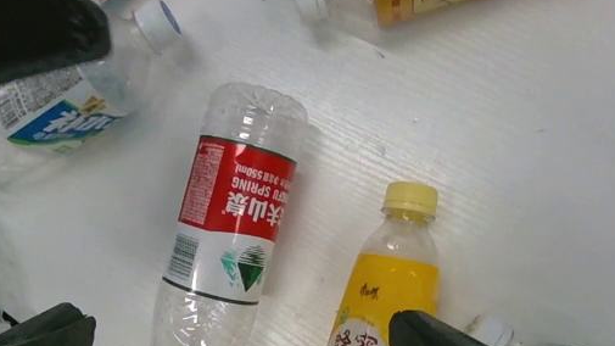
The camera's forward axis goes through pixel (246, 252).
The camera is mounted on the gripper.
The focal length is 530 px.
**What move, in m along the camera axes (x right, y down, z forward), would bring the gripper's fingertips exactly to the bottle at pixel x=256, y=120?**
(0.008, -0.094, 0.152)

